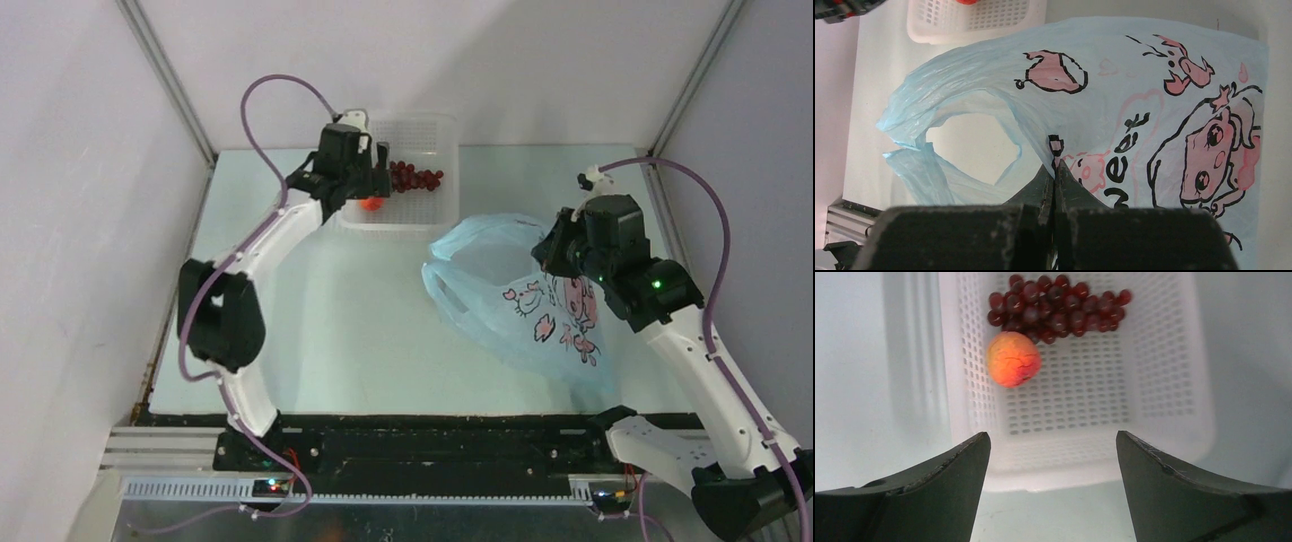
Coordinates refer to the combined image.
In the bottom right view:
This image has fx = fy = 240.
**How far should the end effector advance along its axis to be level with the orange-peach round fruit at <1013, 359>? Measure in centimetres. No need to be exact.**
13cm.

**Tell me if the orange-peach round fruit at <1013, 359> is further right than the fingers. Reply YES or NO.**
NO.

